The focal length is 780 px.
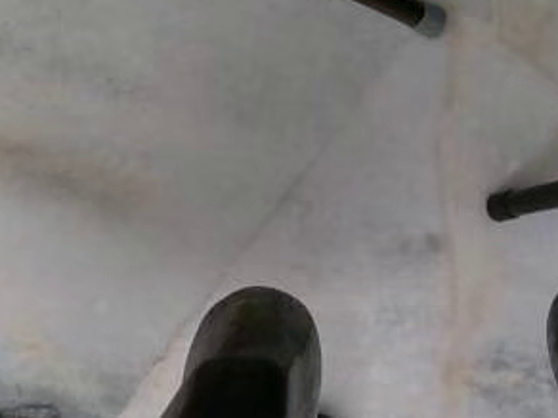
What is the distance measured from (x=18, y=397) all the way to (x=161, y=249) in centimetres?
17.2

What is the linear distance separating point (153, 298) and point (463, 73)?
325mm

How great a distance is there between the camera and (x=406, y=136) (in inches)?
25.88

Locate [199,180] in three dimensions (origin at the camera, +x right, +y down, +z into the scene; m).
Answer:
(-0.066, -0.024, 0.663)

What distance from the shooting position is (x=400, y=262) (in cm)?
64.2

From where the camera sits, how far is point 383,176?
65.4 cm

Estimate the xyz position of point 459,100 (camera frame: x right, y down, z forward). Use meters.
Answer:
(0.155, -0.093, 0.659)

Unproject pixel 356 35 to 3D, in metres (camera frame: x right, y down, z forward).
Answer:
(0.067, -0.148, 0.672)

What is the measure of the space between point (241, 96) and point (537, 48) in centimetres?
25.7

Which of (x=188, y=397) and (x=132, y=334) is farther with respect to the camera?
(x=132, y=334)

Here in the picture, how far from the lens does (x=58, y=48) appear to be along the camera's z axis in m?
0.69

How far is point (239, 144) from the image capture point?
66.5 centimetres

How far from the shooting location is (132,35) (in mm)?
684

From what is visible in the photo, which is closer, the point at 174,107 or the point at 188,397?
the point at 188,397

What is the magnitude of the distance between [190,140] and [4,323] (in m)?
0.22

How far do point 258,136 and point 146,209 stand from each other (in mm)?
113

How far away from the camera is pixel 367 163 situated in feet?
2.15

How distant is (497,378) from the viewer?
2.041 ft

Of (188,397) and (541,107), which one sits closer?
(188,397)

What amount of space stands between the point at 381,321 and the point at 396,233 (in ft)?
0.25

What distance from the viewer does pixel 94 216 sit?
2.178 feet
